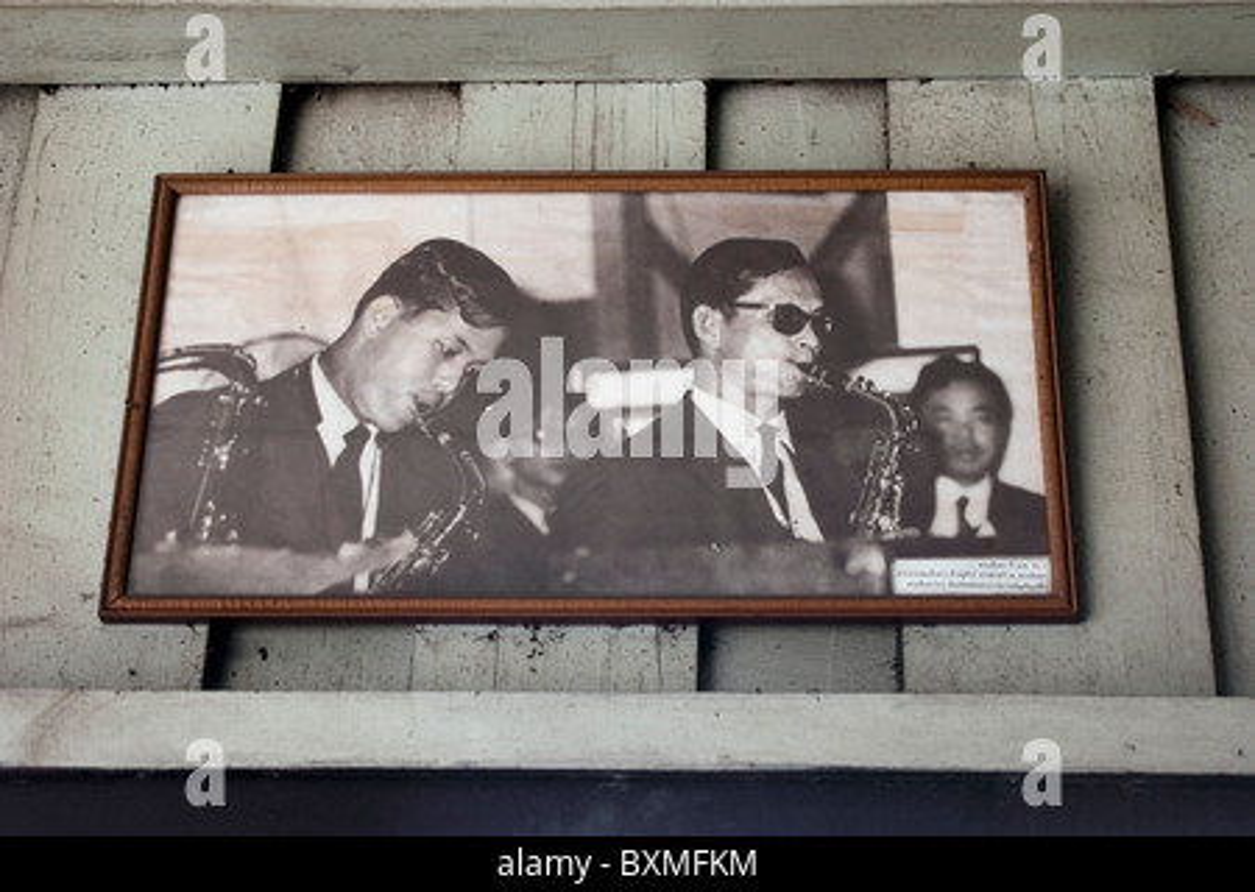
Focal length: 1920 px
The span of the brown wooden frame at pixel column 595, row 606 along its longest direction is 0.75 m.
The camera sees the framed black and white photograph at a depth of 1.62 m.
The estimated length of the framed black and white photograph is 0.79 m.
